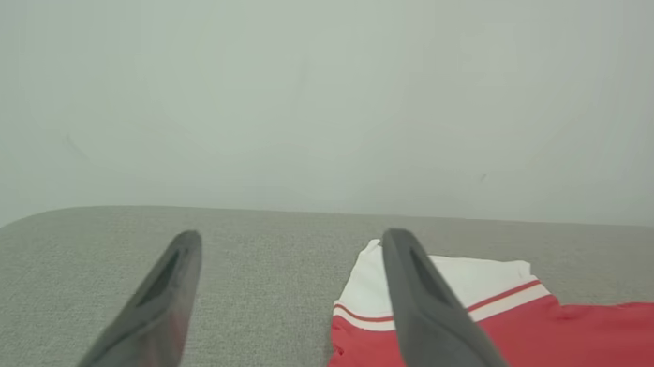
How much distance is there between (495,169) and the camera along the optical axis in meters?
0.685

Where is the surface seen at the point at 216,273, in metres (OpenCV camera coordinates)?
(-0.089, 0.074, 0.364)

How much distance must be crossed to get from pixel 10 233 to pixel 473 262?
1.511 feet

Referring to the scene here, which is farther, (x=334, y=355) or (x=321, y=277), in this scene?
(x=321, y=277)

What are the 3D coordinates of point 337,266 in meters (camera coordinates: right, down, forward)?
(0.010, 0.071, 0.389)

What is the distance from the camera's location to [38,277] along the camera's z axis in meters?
0.356

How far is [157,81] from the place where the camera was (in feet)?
2.004

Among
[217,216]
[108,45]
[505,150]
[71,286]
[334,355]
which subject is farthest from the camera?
[505,150]

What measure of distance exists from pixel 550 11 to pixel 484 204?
0.266 metres

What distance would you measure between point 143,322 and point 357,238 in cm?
37.6

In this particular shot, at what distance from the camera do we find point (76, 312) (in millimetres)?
312

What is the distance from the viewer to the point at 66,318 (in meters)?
0.306

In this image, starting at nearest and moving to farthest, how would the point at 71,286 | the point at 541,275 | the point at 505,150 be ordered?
the point at 71,286
the point at 541,275
the point at 505,150

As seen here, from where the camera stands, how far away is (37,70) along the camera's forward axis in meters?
0.593

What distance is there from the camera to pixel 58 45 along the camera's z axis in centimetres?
58.7

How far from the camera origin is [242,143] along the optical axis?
25.37 inches

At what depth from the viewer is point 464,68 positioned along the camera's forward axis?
2.092 ft

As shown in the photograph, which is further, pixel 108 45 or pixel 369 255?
pixel 108 45

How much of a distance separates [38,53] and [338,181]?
1.442ft

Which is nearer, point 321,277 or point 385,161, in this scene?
point 321,277

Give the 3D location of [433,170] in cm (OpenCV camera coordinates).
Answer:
(15.3, -1.7, 67.9)

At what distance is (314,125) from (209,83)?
0.499ft

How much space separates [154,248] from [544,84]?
54.8 centimetres
